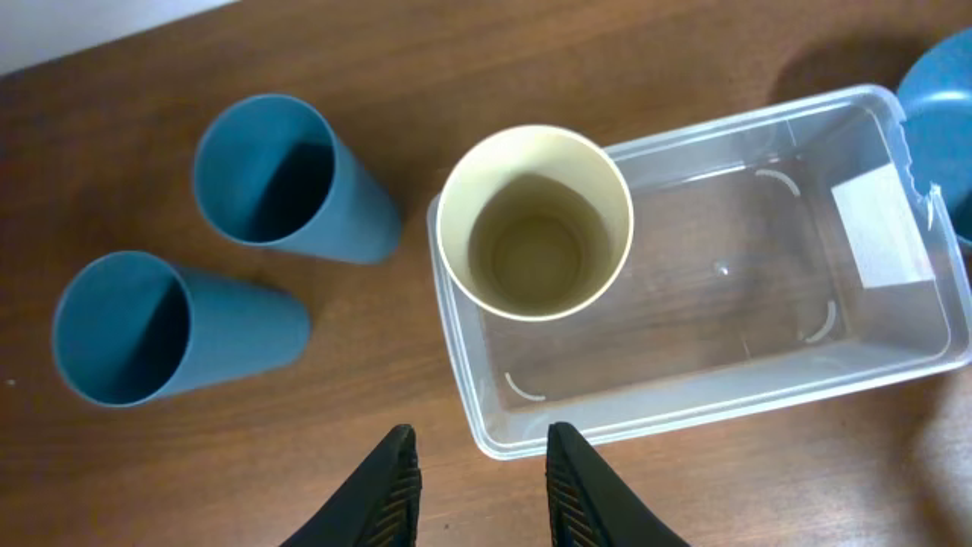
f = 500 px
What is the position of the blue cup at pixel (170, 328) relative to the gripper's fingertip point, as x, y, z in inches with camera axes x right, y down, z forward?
-9.4, 0.3, 10.8

